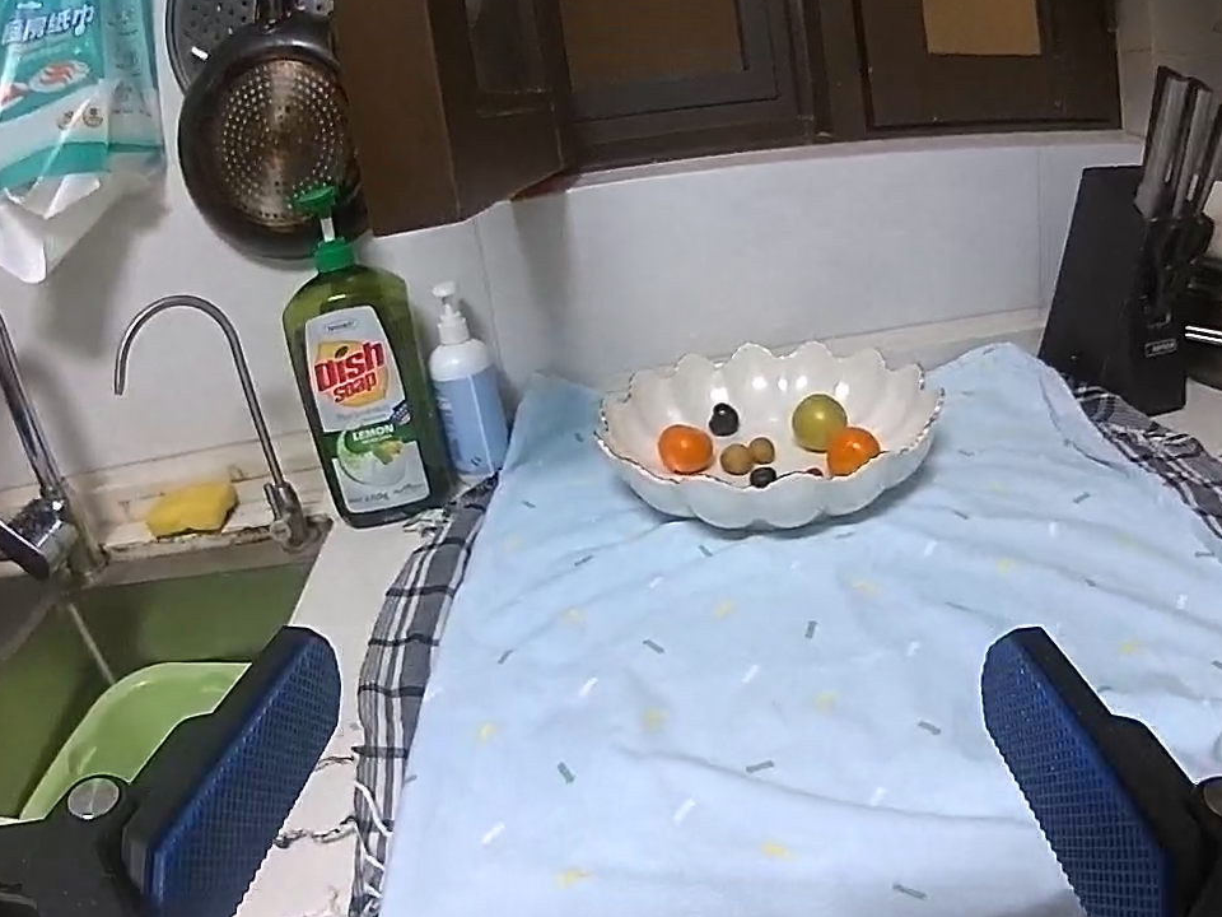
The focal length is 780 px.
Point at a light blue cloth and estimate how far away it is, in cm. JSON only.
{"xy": [716, 846], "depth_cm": 31.8}
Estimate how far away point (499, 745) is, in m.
0.394
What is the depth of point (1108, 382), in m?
0.672
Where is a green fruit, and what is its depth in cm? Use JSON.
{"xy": [814, 420], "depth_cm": 65.1}
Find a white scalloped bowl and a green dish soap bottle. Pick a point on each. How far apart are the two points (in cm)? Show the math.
White scalloped bowl: at (892, 403), depth ≈ 66.1 cm
Green dish soap bottle: at (354, 352), depth ≈ 60.4 cm
Difference across the image ≈ 45.4 cm
Depth difference = 66.1 - 60.4 = 5.7 cm
Straight-line distance = √(difference across the image² + depth difference²) = √(45.4² + 5.7²) = 45.8 cm
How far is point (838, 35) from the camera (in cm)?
73.5
